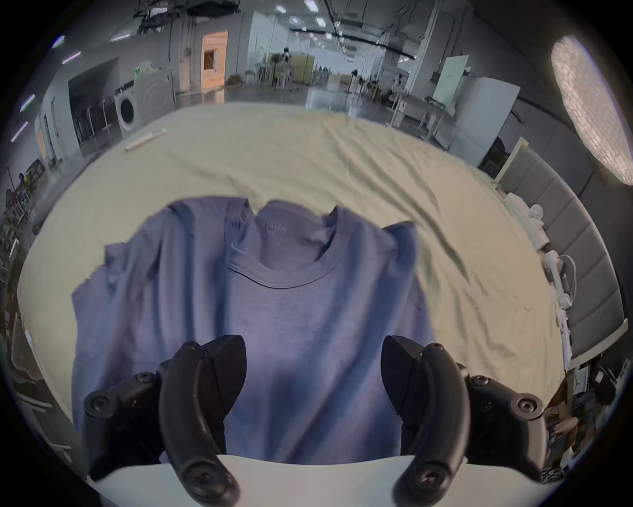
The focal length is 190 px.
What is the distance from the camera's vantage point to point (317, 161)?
325 mm

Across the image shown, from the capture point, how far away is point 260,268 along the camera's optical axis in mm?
165

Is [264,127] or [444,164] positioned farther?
[444,164]

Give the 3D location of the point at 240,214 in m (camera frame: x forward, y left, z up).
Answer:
(0.184, 0.081, 0.042)

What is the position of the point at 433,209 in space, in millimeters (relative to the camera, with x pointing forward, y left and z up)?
(311, -225, 87)

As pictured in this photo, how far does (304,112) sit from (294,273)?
67.1cm

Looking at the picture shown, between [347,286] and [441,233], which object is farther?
[441,233]

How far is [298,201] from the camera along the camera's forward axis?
24.6cm

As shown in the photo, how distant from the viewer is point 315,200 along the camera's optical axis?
0.829 feet

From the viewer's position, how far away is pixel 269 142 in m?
0.35

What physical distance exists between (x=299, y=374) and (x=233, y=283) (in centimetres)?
9.4

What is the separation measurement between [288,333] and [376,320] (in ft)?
0.27

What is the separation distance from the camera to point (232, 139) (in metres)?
0.35

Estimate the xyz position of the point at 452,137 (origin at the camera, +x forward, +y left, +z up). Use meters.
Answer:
(2.415, -2.516, 2.164)

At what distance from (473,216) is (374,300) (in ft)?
1.30

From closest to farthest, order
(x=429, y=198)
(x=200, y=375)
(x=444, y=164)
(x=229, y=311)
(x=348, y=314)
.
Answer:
(x=200, y=375), (x=229, y=311), (x=348, y=314), (x=429, y=198), (x=444, y=164)

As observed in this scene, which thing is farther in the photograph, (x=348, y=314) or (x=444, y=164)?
(x=444, y=164)

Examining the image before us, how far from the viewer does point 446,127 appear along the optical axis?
2.60m

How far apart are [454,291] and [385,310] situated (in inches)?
4.76

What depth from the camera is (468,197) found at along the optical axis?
41.8cm

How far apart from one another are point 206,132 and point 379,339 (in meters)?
0.57

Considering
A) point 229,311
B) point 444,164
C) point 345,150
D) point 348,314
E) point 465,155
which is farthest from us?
point 465,155

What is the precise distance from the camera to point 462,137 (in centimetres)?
212.6
